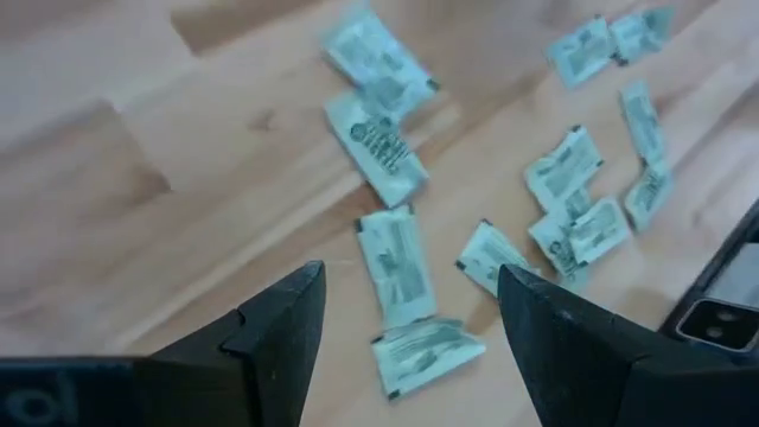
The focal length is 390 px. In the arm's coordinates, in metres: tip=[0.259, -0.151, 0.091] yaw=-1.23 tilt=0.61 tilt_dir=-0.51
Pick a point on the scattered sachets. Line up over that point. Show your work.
Scattered sachets: pixel (397, 263)
Spot straight below the gripper: (317, 262)
Gap right in the picture ≈ 0.044 m
Gap up in the picture ≈ -0.002 m
Picture right, in the arm's axes = (cos(yaw), sin(yaw)) = (cos(-1.23), sin(-1.23)) = (0.334, -0.942)
Picture up, in the arm's axes = (-sin(yaw), cos(yaw)) = (0.942, 0.334)
Move = gap right × picture right + gap up × picture up = 0.044 × (0.334, -0.942) + (-0.002) × (0.942, 0.334) = (0.013, -0.042) m
New position = tip + move = (0.259, -0.151) + (0.013, -0.042) = (0.272, -0.193) m
Distance to move = √(0.013² + (-0.042)²) = 0.044 m
Already lined up (within 0.02 m)? 0.044 ≥ 0.02, so no
